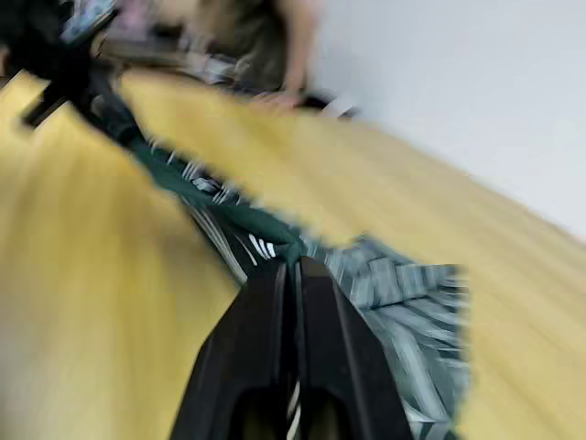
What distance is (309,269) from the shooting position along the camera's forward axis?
82 millimetres

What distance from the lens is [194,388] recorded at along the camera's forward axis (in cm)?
5.5

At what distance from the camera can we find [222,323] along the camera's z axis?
0.216 ft

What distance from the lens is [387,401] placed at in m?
0.05

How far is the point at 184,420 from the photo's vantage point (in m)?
0.05

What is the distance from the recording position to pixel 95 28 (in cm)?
22.2

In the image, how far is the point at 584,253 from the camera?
54.3 cm

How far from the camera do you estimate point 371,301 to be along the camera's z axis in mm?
290
